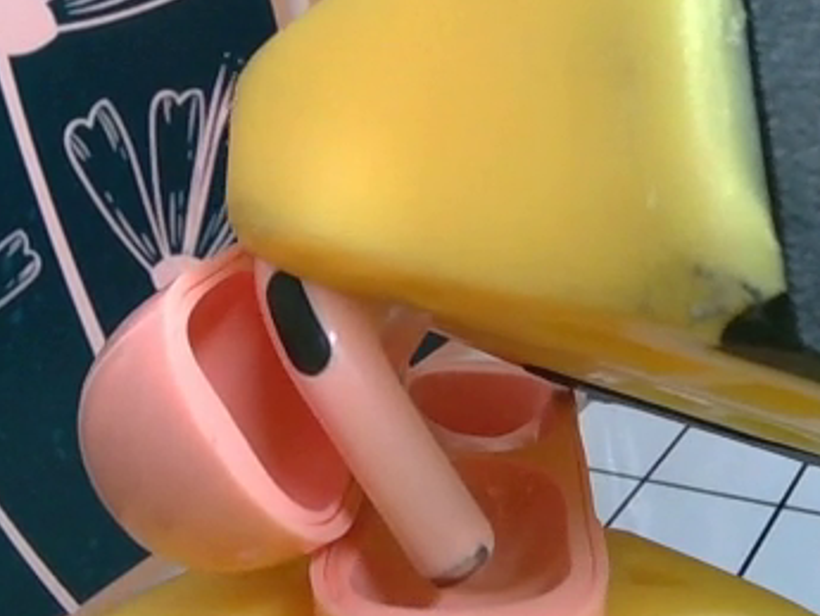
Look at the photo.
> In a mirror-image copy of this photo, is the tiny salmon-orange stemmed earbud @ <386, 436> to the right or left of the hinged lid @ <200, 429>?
Left
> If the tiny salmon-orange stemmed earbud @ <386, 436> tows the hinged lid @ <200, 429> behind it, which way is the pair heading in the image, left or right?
Right
